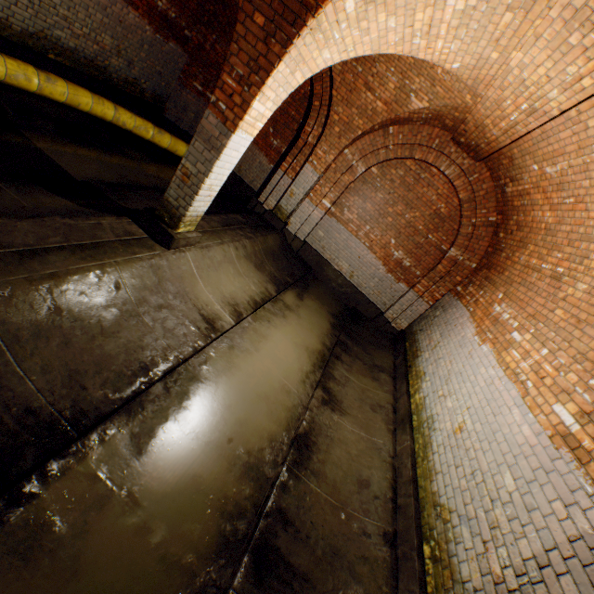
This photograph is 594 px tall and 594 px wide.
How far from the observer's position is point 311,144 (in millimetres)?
7828

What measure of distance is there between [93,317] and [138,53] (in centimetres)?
758

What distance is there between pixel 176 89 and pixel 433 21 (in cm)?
784

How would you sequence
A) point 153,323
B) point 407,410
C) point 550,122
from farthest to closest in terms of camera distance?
1. point 407,410
2. point 550,122
3. point 153,323

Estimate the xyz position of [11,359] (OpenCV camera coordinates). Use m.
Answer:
(-2.22, 0.49, 2.31)

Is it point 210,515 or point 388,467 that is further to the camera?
point 388,467

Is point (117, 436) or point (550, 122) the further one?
point (550, 122)

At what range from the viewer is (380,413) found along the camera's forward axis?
498 centimetres

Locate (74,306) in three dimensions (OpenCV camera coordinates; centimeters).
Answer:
(-214, 9, 286)

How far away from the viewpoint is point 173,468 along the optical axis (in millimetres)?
2713

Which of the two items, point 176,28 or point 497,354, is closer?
point 497,354

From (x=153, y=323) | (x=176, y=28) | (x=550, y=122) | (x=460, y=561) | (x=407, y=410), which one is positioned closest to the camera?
(x=460, y=561)

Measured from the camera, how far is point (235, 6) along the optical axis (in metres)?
7.48

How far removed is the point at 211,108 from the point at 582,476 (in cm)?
510

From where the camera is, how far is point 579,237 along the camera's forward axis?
150 inches

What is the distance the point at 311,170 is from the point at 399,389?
18.7 feet

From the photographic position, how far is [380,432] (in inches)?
179

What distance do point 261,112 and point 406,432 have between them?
16.0 feet

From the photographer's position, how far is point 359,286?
8875 mm

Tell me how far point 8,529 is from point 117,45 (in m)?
8.87

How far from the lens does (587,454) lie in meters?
2.40

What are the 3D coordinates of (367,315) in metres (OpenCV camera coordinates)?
(2.11, 0.55, 8.95)

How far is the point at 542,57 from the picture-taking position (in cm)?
288
